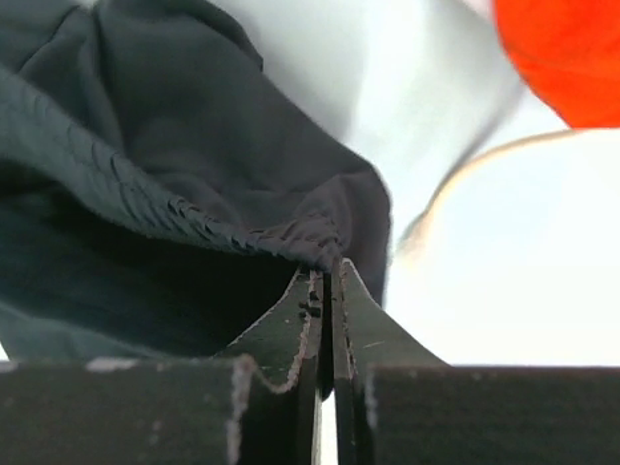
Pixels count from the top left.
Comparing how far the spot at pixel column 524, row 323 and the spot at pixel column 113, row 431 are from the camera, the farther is the spot at pixel column 524, row 323.
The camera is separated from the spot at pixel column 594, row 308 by 351 millimeters.
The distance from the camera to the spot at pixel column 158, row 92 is 283 millimeters.
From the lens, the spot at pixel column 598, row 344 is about 357 millimeters away.
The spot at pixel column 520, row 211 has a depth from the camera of 341 millimeters.
